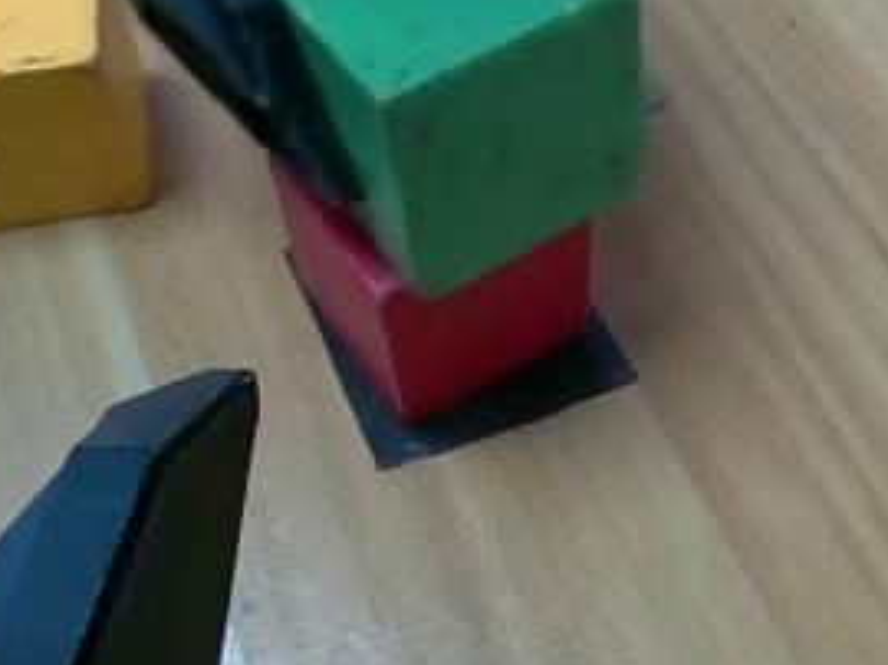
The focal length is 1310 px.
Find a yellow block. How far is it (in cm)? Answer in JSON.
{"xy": [11, 80], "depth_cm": 23.4}
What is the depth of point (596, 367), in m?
0.240
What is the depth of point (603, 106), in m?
0.193
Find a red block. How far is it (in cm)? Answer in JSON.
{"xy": [425, 350], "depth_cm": 21.9}
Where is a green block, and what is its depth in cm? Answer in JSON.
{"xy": [471, 31], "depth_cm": 17.7}
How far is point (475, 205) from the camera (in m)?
0.192
